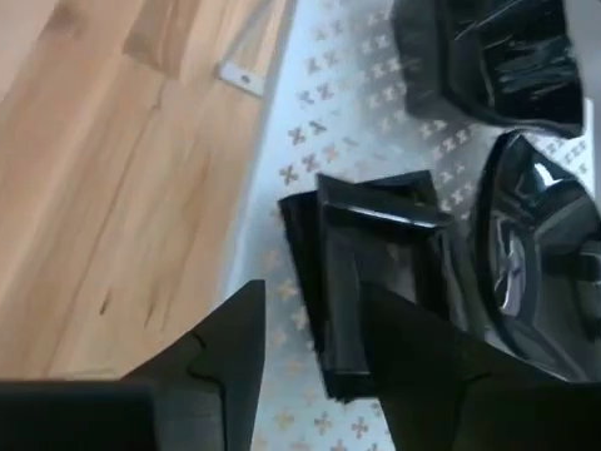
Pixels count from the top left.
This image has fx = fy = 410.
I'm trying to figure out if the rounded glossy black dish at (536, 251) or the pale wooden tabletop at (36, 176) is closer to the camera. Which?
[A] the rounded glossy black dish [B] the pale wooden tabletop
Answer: [A]
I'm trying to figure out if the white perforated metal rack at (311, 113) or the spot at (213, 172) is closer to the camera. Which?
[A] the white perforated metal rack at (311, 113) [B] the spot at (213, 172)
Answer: [A]
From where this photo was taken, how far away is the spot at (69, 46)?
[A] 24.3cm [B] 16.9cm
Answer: [A]
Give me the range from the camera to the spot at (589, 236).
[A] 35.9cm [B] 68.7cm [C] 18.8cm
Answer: [C]
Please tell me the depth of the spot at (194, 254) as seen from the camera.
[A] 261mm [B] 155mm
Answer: [A]
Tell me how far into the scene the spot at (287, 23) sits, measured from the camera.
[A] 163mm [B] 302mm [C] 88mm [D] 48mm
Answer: [A]
